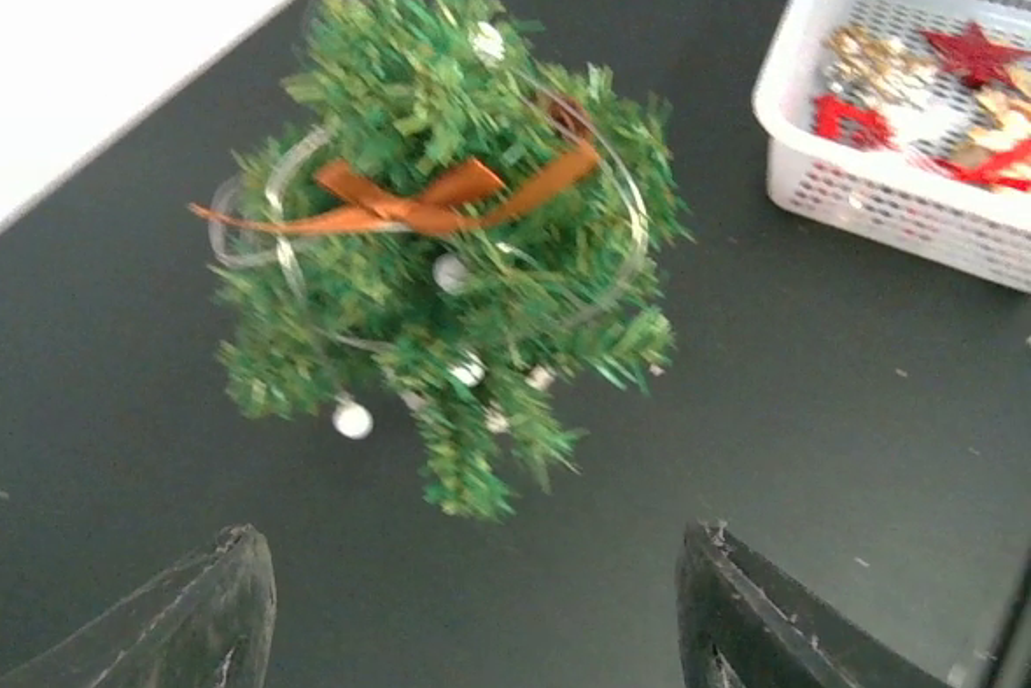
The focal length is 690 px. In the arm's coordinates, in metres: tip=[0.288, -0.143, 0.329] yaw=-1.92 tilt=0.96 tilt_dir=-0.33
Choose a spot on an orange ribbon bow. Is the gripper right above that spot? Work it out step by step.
Orange ribbon bow: at (415, 205)
Where the gripper would land: (499, 672)
Offset right in the picture ~ -0.026 m
Offset up in the picture ~ 0.132 m
Picture right, in the arm's axes = (cos(yaw), sin(yaw)) = (cos(-1.92), sin(-1.92)) = (-0.342, -0.940)
Picture up, in the arm's axes = (-sin(yaw), cos(yaw)) = (0.940, -0.342)
Move = offset right * picture right + offset up * picture up = -0.026 * (-0.342, -0.940) + 0.132 * (0.940, -0.342) = (0.133, -0.021) m
Target = tip + move = (0.288, -0.143) + (0.133, -0.021) = (0.421, -0.164) m
Length of the move = sqrt(0.133**2 + (-0.021)**2) = 0.135 m
Lined up (within 0.02 m)? 0.135 >= 0.02, so no
